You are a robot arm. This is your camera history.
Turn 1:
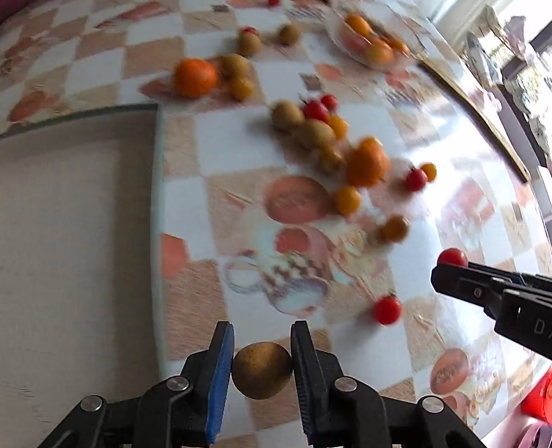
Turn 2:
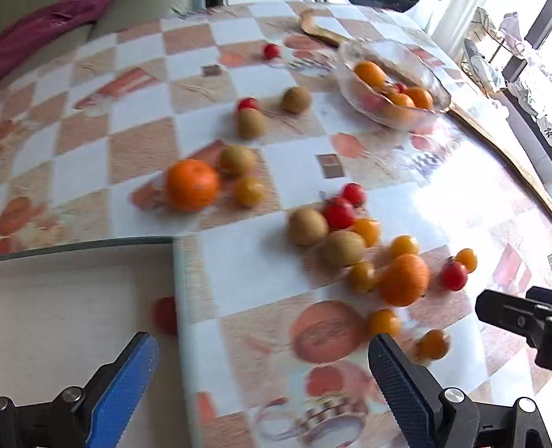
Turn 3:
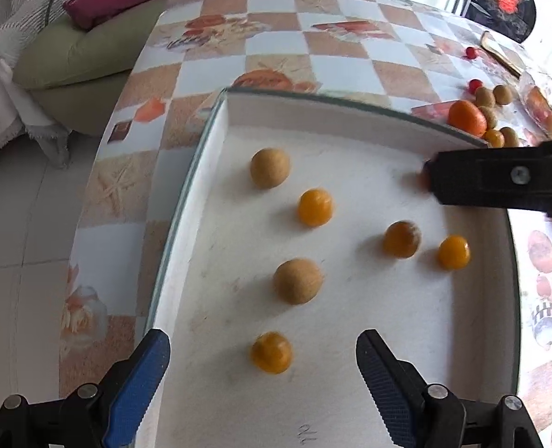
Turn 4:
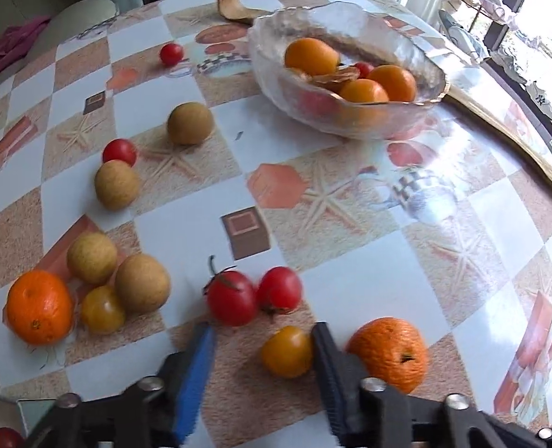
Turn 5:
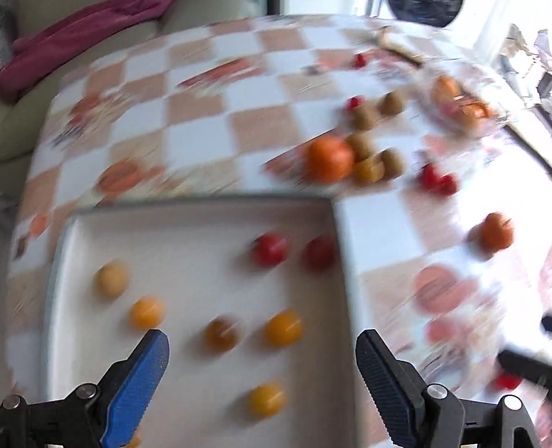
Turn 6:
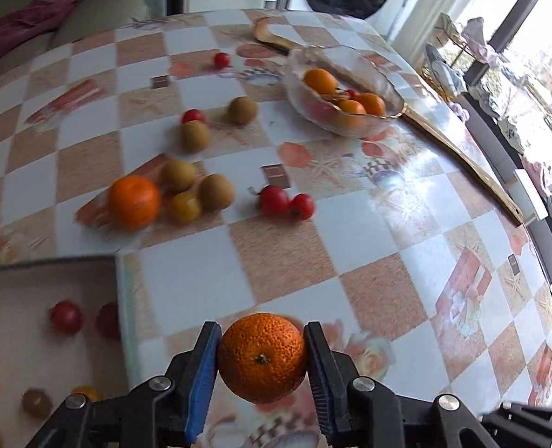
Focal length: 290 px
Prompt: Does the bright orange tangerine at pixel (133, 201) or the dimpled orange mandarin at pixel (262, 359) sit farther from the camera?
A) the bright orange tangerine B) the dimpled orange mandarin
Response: A

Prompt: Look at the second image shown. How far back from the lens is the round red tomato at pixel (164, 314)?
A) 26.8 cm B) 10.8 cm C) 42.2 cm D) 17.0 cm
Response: D

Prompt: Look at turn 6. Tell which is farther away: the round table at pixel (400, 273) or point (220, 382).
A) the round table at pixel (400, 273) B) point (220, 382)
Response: A

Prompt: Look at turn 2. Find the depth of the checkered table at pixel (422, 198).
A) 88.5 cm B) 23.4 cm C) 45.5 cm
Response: B

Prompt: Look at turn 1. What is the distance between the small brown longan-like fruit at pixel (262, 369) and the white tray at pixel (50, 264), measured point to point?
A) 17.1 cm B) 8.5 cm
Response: A

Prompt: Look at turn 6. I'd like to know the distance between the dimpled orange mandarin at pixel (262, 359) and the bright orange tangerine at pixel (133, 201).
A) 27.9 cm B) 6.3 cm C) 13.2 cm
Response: C

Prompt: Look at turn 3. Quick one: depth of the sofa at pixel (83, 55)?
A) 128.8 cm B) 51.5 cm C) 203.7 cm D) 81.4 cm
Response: B

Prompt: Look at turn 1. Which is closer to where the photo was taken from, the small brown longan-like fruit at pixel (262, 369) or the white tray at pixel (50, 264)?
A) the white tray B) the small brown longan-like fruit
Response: B

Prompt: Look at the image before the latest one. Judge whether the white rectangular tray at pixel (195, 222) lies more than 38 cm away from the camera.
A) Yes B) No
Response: B

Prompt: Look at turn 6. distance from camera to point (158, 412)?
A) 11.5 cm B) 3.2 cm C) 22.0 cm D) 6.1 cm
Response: D

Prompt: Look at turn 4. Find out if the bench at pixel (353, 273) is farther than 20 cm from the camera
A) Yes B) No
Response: B

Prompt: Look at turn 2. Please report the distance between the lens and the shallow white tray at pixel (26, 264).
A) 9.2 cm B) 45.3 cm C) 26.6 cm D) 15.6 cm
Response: D

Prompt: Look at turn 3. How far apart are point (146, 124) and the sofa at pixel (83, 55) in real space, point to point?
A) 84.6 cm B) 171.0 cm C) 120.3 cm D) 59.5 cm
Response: D

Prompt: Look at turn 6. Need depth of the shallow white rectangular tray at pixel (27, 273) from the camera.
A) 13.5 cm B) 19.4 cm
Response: A

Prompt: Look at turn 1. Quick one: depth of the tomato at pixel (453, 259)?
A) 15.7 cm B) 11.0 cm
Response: A

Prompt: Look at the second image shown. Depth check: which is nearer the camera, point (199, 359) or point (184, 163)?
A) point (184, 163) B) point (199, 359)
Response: B

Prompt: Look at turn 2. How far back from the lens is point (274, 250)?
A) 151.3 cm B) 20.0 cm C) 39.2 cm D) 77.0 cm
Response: B

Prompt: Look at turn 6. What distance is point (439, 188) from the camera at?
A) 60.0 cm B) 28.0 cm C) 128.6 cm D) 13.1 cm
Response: B

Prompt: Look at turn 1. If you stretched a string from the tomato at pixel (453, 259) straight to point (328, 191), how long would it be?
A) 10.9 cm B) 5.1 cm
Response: A

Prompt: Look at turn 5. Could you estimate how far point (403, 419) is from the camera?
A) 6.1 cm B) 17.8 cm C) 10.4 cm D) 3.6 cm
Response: A

